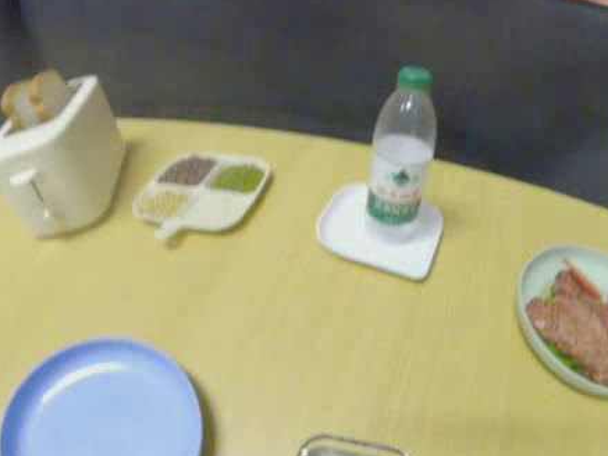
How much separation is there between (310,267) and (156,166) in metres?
0.337

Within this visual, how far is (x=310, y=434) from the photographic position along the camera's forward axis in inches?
13.72

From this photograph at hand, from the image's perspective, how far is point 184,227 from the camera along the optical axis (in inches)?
22.17

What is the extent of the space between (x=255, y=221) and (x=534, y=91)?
0.458 m

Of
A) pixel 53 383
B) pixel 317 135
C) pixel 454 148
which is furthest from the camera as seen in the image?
pixel 317 135

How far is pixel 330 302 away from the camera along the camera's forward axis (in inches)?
18.20

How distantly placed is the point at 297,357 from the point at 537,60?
56.5 cm

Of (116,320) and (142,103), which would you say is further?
(142,103)

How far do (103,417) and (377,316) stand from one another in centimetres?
29.3

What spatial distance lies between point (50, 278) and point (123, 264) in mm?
102

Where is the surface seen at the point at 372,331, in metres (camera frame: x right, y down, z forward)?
(0.067, 0.115, 0.432)

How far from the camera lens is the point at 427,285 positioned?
47.5 cm

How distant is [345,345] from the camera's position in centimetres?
42.0

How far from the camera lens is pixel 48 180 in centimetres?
49.9

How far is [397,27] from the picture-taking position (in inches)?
24.27

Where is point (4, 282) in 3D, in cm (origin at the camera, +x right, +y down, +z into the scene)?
(-39.7, 5.7, 51.0)

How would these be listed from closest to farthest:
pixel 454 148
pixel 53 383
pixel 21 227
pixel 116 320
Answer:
1. pixel 53 383
2. pixel 116 320
3. pixel 21 227
4. pixel 454 148

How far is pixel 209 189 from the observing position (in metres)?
0.595

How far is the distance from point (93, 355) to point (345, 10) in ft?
2.067

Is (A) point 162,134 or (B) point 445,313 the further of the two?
(A) point 162,134

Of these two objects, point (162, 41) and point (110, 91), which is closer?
point (162, 41)

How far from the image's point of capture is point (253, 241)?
53.6cm

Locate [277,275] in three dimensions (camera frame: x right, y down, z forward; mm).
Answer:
(-29, 59, 493)
